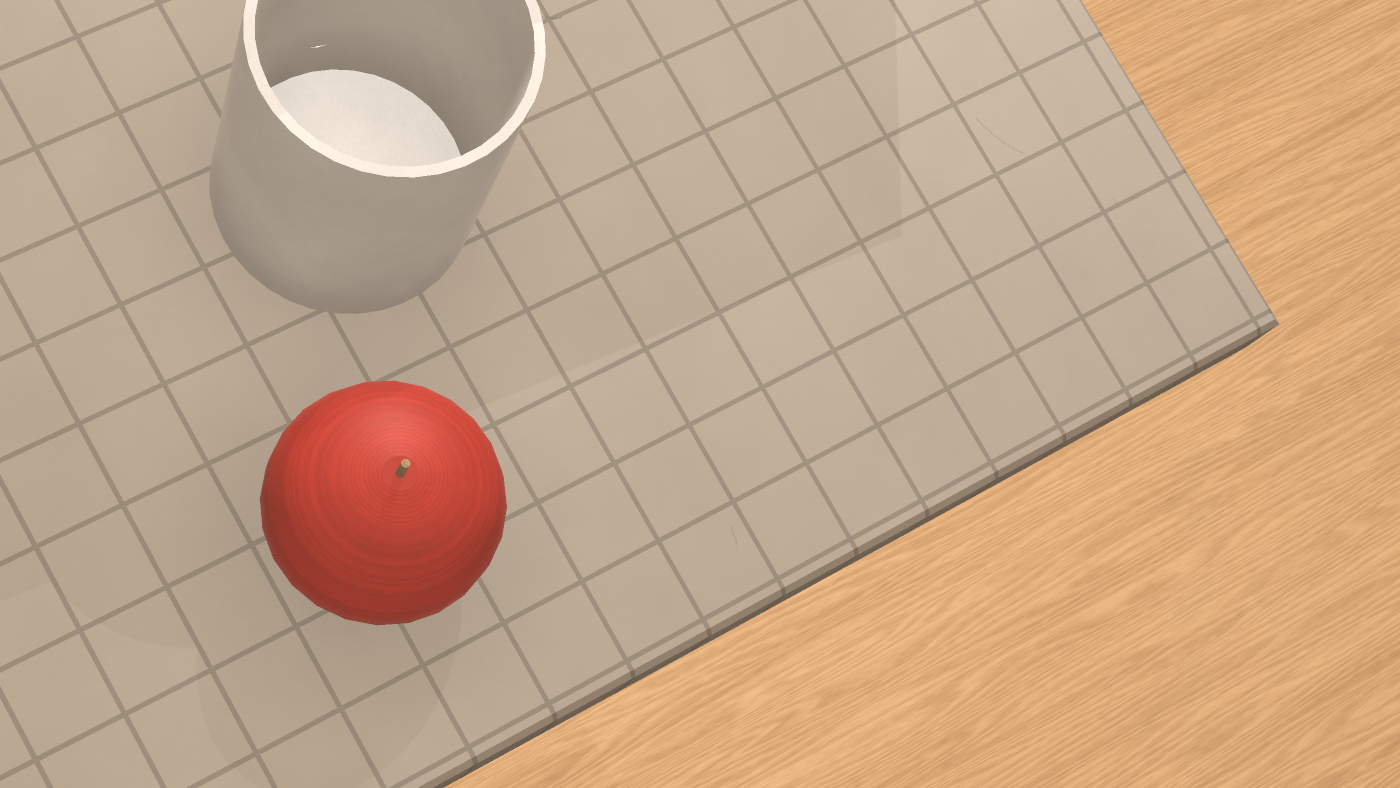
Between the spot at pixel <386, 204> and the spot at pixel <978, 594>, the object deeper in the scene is the spot at pixel <978, 594>.
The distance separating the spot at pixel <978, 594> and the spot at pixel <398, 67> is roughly 77.4 centimeters.
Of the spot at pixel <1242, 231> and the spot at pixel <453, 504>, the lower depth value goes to the spot at pixel <453, 504>.
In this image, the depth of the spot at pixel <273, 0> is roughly 74.3 centimeters.
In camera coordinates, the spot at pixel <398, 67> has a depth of 81.7 centimeters.
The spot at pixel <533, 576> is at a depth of 79.7 centimeters.
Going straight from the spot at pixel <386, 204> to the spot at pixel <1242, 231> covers 100.0 centimeters.
